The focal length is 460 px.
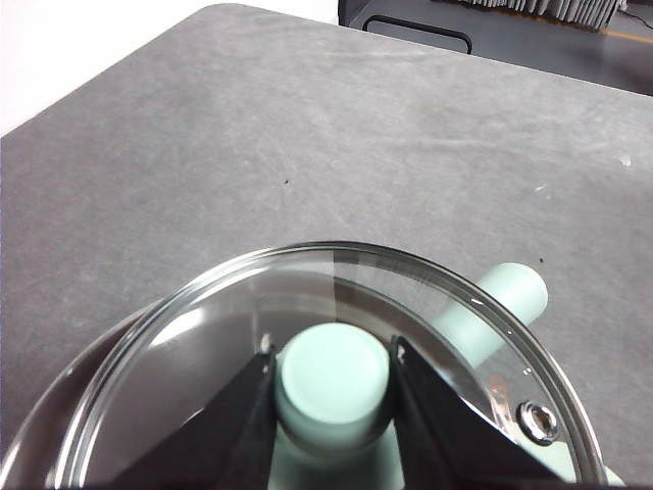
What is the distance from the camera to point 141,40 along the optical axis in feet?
2.04

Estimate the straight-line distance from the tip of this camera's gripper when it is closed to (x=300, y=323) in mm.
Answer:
67

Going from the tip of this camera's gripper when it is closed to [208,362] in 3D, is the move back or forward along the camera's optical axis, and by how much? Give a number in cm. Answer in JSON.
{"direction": "forward", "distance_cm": 5.1}

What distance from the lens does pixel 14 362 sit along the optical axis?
0.31 meters

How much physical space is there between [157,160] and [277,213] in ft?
0.46

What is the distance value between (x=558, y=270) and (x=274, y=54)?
0.46m

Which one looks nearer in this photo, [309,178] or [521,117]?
[309,178]

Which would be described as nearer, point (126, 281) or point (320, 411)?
point (320, 411)

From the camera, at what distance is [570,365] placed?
1.105 feet

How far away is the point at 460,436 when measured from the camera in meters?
0.08

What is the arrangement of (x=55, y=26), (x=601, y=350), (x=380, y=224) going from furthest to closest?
(x=55, y=26)
(x=380, y=224)
(x=601, y=350)

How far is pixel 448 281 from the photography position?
7.56 inches

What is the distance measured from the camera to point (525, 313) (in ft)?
0.74

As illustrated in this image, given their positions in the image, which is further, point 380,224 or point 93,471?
point 380,224

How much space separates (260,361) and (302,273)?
0.09m

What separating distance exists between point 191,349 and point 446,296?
10.2cm

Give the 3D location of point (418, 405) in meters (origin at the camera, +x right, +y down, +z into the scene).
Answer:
(0.016, 0.031, 0.090)

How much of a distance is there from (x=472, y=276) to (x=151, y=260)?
26.5 centimetres

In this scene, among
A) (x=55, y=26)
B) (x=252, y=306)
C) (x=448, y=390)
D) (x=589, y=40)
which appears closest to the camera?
(x=448, y=390)

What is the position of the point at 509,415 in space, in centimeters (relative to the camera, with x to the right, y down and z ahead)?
(6.1, 6.0, 16.3)

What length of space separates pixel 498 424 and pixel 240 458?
99 millimetres

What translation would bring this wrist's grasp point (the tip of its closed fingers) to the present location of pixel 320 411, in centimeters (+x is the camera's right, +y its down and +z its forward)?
(-0.4, 0.9, -1.6)

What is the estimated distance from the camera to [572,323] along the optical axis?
0.36 m

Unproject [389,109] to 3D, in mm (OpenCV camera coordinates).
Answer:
(66, -164, 562)

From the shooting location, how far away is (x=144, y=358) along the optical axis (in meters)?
0.17

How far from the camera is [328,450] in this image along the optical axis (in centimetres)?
11.1

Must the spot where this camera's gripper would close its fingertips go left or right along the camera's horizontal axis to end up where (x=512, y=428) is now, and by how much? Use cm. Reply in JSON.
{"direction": "right", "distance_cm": 6.0}
